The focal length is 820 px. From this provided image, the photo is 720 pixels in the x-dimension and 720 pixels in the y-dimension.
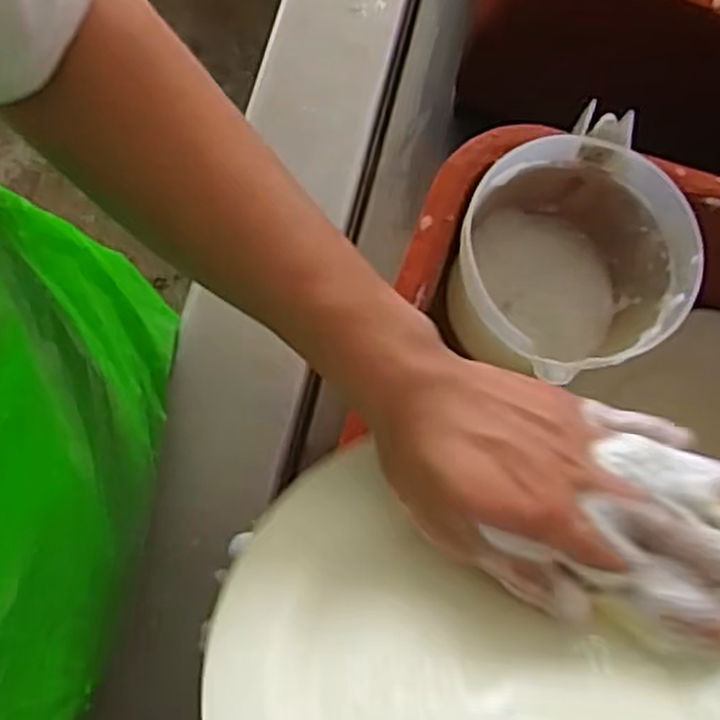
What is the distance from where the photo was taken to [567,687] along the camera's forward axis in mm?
361

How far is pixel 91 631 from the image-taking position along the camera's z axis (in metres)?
0.360

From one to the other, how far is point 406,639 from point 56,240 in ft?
0.920

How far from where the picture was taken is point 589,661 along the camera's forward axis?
1.199ft

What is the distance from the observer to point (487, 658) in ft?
1.215

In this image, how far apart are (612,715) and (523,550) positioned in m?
0.071

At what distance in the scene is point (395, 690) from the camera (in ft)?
1.190

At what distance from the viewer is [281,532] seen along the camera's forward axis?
39.7 centimetres

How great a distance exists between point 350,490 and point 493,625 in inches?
3.48

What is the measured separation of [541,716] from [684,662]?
6.2 cm

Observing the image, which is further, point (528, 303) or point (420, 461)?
point (528, 303)

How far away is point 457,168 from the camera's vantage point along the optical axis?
21.31 inches

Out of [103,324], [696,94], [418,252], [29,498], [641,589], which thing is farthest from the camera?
[696,94]

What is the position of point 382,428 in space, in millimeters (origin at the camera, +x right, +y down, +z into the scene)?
(10, 30, 372)

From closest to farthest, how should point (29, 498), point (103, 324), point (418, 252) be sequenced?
point (29, 498) < point (103, 324) < point (418, 252)

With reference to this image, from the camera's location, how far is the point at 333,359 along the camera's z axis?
37.0 centimetres

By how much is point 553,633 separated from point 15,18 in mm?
333

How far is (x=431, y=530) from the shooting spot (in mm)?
369

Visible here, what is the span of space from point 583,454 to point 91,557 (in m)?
0.221

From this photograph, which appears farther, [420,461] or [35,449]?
[420,461]

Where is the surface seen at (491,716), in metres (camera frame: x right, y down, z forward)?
(0.054, 0.146, 0.355)

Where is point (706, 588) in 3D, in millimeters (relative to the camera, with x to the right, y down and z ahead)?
(143, 94, 357)

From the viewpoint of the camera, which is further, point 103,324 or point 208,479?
point 208,479
